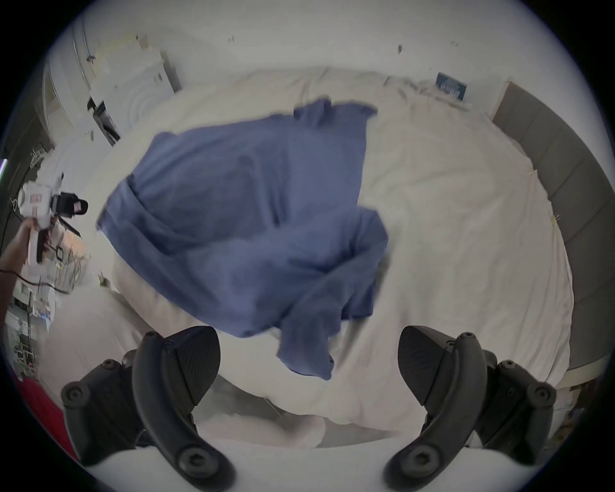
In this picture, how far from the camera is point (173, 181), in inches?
10.4 inches
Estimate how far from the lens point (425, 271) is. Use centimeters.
18.4 centimeters
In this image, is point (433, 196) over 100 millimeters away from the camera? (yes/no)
yes
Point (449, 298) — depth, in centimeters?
16.8 centimeters
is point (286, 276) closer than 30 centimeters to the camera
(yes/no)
yes
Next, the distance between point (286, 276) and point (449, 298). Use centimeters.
19.4 centimeters
